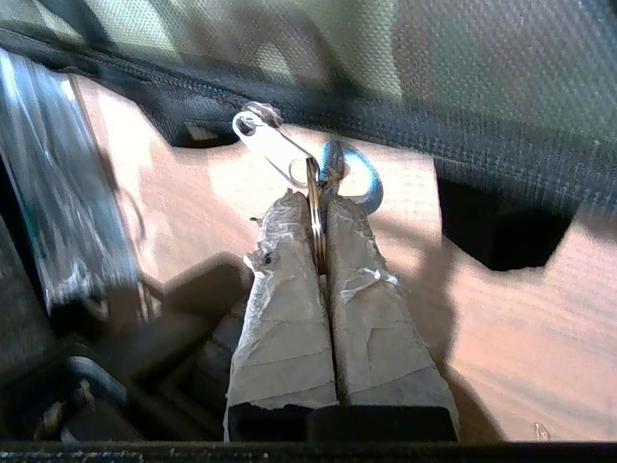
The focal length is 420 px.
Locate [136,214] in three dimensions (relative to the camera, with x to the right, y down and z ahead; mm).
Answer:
(-225, -22, 527)

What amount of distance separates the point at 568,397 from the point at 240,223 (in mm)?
294

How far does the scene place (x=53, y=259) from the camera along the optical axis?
1.768 feet

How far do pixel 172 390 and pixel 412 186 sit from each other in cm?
23.4

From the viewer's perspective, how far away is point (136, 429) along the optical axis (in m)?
0.27

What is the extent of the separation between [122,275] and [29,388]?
1.090ft

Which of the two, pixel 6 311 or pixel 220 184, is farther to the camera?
pixel 6 311

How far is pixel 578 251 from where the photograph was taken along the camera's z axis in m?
0.24

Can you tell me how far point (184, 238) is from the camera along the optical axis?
48.1 centimetres

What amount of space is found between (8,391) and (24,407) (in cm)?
1.5

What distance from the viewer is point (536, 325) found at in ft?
0.91

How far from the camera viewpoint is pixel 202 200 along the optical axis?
1.402ft

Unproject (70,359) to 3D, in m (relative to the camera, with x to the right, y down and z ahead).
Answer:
(-0.177, 0.095, 0.295)

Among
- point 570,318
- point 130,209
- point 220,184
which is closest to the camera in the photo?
point 570,318

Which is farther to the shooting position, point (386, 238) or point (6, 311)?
point (6, 311)

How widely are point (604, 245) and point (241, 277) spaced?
321mm

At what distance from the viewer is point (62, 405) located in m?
0.28

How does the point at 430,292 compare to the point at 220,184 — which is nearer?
the point at 430,292

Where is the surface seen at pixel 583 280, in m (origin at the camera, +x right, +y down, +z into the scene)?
(0.158, 0.028, 0.248)

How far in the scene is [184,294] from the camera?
1.769 feet

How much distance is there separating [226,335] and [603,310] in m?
0.25

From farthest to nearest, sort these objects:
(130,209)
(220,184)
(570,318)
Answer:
(130,209) → (220,184) → (570,318)

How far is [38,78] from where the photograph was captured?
1.439ft
